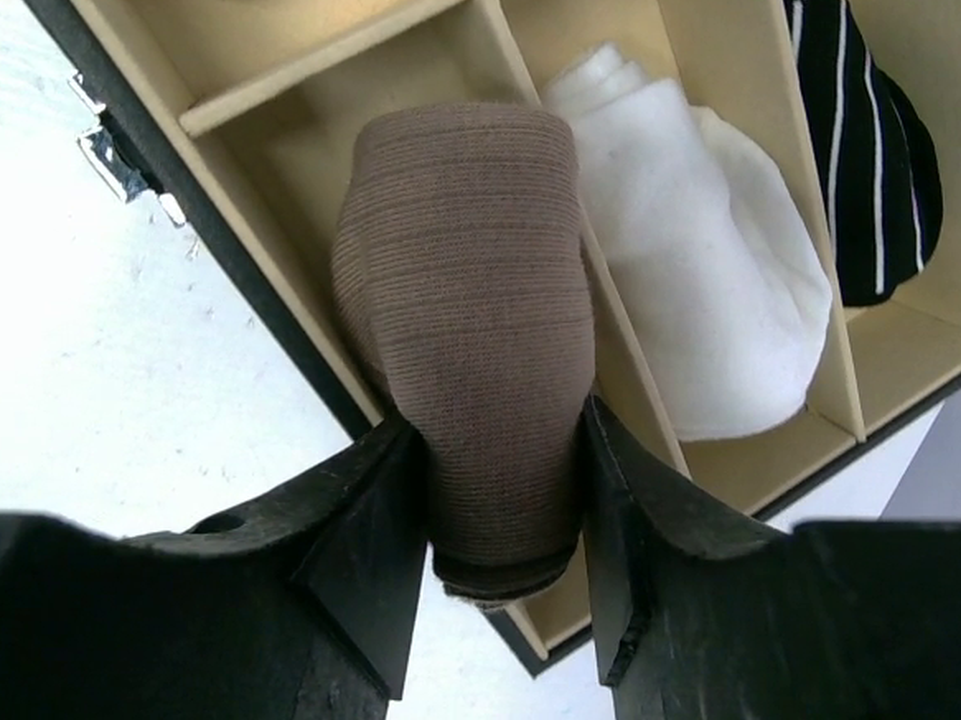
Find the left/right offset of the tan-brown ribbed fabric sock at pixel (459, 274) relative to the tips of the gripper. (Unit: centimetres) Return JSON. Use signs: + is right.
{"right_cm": -0.7}

